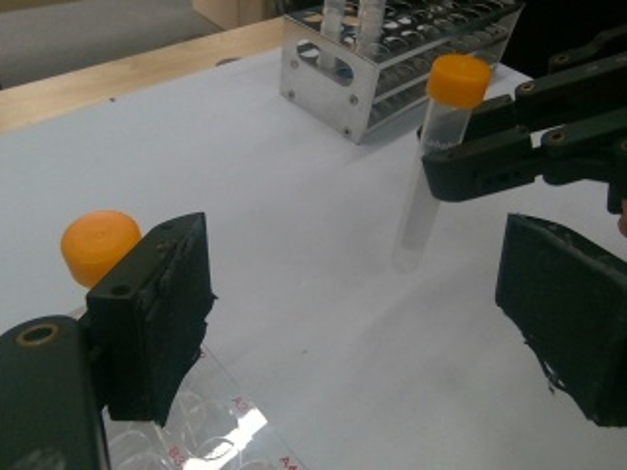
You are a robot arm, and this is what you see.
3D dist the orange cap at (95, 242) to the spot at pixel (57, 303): 5.8 inches
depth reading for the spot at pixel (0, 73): 62.3 inches
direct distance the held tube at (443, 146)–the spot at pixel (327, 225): 5.3 inches
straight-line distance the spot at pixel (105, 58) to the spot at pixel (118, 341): 80.1 inches
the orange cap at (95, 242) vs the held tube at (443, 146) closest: the orange cap
